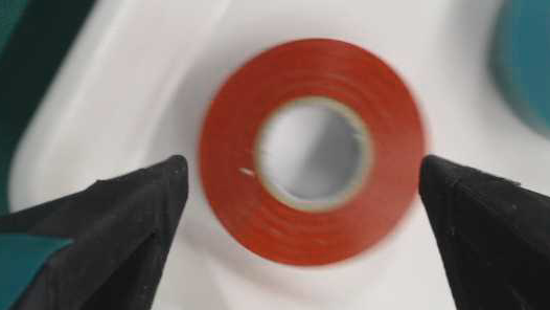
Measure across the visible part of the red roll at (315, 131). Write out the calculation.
Real size ≈ 7.1 cm
Edges: (288, 263), (334, 40)
Apparent size = √((334 − 288)² + (263 − 40)²) = 228 px
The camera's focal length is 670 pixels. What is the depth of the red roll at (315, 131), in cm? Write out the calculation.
Depth = focal length × real size ÷ apparent size = 670 × 7.1 ÷ 228 = 20.9 cm
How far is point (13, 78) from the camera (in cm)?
23.2
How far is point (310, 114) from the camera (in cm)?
22.6
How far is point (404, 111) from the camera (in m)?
0.21
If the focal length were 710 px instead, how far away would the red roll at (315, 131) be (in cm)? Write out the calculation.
Depth = focal length × real size ÷ apparent size = 710 × 7.1 ÷ 228 = 22.1 cm
